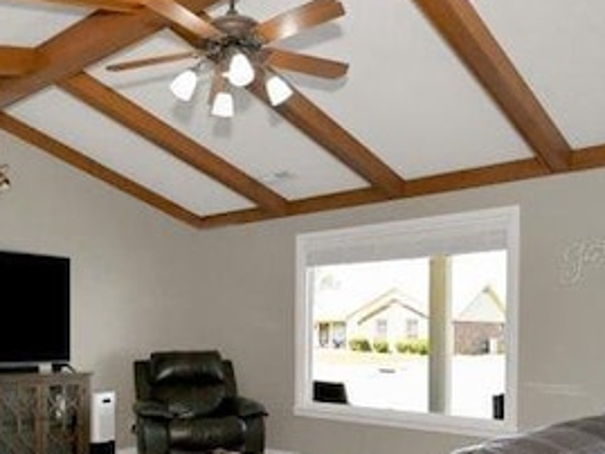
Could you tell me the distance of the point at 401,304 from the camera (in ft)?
20.6

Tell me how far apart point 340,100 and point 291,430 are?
299 cm

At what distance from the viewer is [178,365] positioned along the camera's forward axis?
18.0 ft

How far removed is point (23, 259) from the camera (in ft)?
16.3

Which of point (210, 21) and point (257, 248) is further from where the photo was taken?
point (257, 248)

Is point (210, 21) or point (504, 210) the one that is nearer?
point (210, 21)

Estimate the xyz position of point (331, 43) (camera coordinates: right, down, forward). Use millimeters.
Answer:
(127, -977, 3902)

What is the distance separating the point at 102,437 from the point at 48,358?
0.79m

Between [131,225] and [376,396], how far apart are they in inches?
110

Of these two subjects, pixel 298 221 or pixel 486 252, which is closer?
pixel 486 252

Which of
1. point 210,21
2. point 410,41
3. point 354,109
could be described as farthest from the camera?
point 354,109

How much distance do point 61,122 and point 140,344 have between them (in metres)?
2.13

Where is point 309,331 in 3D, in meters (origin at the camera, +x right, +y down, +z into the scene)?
(0.04, 0.96, 5.86)

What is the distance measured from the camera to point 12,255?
4907 mm

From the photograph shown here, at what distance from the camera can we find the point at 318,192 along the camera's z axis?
573cm

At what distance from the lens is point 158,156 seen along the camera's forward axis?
5515 mm

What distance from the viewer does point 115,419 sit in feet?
18.0

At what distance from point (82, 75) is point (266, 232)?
2337 mm

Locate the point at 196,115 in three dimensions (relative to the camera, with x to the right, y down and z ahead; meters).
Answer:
(-0.79, -0.78, 4.88)

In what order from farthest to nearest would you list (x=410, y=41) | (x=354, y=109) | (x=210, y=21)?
1. (x=354, y=109)
2. (x=410, y=41)
3. (x=210, y=21)

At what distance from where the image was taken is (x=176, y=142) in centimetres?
519

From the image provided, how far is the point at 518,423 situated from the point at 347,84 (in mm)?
2595

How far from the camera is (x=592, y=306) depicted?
4.54 m
